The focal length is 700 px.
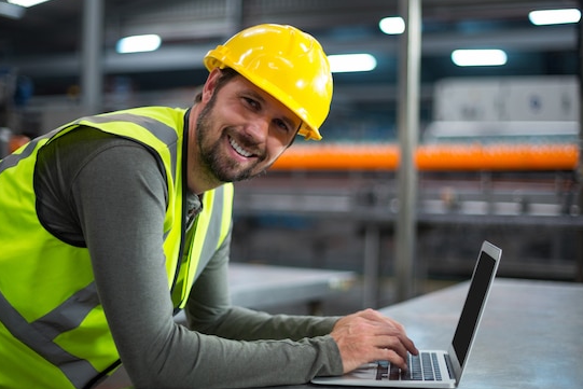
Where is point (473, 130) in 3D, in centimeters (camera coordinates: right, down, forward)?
(175, -61, 671)

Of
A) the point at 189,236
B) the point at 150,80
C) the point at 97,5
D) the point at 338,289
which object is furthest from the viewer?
the point at 150,80

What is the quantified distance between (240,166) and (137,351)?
391 mm

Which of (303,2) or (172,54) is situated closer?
(303,2)

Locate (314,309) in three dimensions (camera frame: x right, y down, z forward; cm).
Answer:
(11, 58, 355)

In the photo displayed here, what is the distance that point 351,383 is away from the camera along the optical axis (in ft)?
3.51

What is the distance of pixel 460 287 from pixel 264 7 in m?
8.52

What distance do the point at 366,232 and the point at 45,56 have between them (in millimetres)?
10087

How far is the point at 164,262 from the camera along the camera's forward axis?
109 centimetres

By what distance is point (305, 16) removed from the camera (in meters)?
10.0

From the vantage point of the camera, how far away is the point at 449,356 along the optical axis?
1.26 m

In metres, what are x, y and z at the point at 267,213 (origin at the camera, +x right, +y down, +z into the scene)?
(-0.25, 0.20, 7.35)

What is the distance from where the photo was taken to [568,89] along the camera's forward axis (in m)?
5.39

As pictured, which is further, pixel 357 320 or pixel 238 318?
pixel 238 318

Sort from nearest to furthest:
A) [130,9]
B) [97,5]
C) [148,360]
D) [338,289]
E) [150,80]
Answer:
1. [148,360]
2. [338,289]
3. [97,5]
4. [130,9]
5. [150,80]

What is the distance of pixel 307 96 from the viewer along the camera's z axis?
1.28m

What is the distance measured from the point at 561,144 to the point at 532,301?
490 centimetres

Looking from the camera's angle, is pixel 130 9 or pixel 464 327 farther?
pixel 130 9

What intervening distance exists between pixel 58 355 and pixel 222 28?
32.3ft

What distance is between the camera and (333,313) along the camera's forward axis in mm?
5925

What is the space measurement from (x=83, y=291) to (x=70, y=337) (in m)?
0.11

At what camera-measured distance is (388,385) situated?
106 cm

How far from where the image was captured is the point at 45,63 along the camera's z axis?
13.5m
